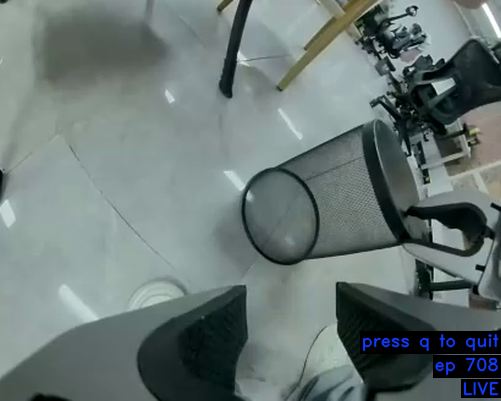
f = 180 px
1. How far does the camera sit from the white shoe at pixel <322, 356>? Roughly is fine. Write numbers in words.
three hundred forty-seven millimetres
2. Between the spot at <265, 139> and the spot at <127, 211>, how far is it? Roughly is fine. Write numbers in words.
three hundred forty-six millimetres
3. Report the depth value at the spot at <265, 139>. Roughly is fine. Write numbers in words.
four hundred sixty-six millimetres
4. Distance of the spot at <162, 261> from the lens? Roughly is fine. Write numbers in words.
two hundred eighty-six millimetres
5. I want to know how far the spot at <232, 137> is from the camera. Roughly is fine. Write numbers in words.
four hundred sixteen millimetres
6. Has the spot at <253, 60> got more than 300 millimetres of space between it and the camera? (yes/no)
yes
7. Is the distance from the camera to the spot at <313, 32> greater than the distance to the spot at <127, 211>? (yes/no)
yes
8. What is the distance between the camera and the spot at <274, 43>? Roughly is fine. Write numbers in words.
six hundred thirty-one millimetres
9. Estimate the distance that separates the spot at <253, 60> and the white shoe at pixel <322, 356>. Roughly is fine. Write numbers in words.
eight hundred eighty-six millimetres
